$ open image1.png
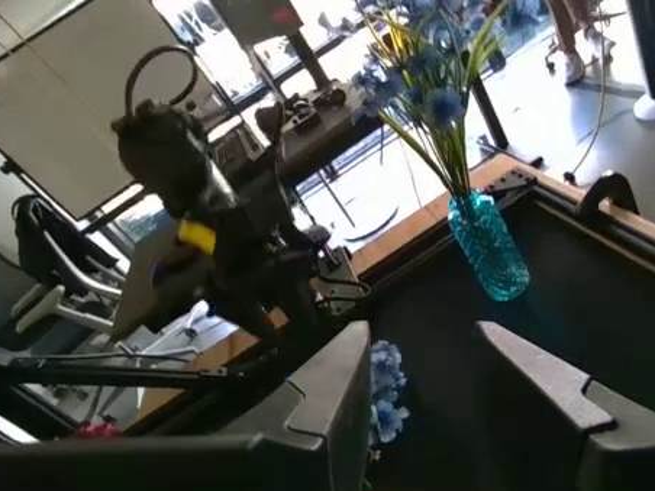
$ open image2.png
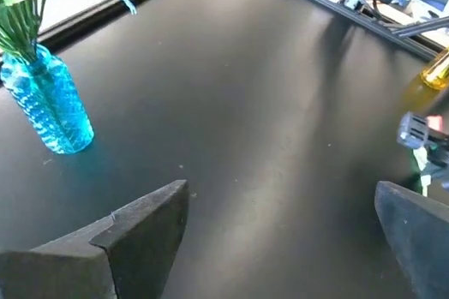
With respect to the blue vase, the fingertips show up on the right side of the frame.
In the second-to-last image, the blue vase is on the right.
